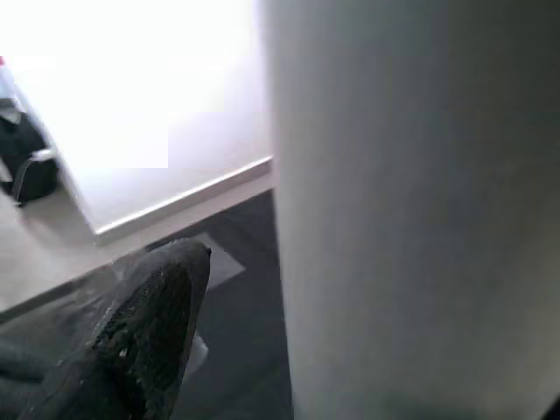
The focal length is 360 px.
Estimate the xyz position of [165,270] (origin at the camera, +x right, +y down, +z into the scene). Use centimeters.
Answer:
(-2.2, 1.2, 6.9)

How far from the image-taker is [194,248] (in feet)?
0.268

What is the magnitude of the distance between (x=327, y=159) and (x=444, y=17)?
0.084 ft

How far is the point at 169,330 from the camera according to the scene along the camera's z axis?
0.069 meters

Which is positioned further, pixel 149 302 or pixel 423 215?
pixel 149 302

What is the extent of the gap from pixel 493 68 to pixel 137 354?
0.235ft

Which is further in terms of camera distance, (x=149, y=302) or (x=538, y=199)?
(x=149, y=302)

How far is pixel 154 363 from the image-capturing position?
6.6 cm

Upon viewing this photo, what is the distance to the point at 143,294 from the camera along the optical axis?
64 millimetres

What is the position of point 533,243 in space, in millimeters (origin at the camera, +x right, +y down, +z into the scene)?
(29, 4, 41)

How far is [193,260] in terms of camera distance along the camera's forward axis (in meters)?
0.079

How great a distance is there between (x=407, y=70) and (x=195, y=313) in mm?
66

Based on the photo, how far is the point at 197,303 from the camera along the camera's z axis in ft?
0.269

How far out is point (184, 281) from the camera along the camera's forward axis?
0.242ft

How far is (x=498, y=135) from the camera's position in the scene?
2.01 inches

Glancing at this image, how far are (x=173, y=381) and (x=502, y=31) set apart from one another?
8.1cm

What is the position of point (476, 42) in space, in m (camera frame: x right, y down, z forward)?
(0.027, -0.022, 0.048)

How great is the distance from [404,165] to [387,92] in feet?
0.060

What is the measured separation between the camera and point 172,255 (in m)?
0.072

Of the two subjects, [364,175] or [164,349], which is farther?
[164,349]

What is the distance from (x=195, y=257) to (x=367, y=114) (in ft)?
0.160
